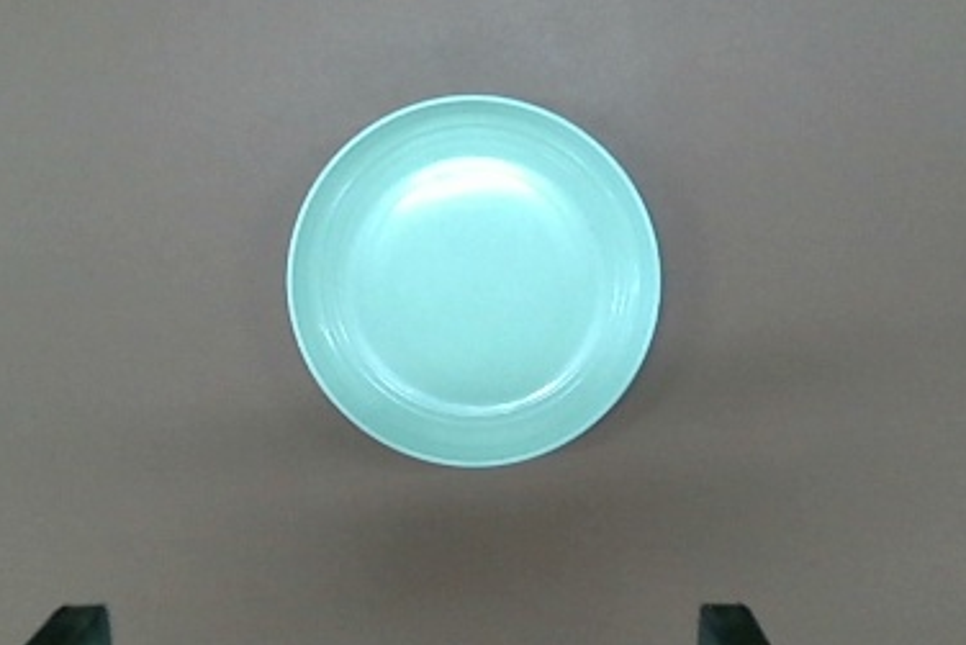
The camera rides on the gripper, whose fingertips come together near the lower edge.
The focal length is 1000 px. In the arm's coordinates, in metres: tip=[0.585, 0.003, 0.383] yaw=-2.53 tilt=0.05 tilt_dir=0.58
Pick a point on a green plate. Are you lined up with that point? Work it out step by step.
Green plate: pixel (476, 265)
Going straight down, the gripper lands at: (486, 303)
Error right in the image: about -0.006 m
Error up in the image: about 0.020 m
Image right, in the arm's axes = (cos(yaw), sin(yaw)) = (cos(-2.53), sin(-2.53)) = (-0.819, -0.574)
Image up, in the arm's axes = (-sin(yaw), cos(yaw)) = (0.574, -0.819)
Move = error right * image right + error up * image up = -0.006 * (-0.819, -0.574) + 0.020 * (0.574, -0.819) = (0.016, -0.013) m
New position = tip + move = (0.585, 0.003) + (0.016, -0.013) = (0.601, -0.010) m
Distance to move = sqrt(0.016^2 + (-0.013)^2) = 0.021 m
Lined up (within 0.02 m)? 0.021 >= 0.02, so no
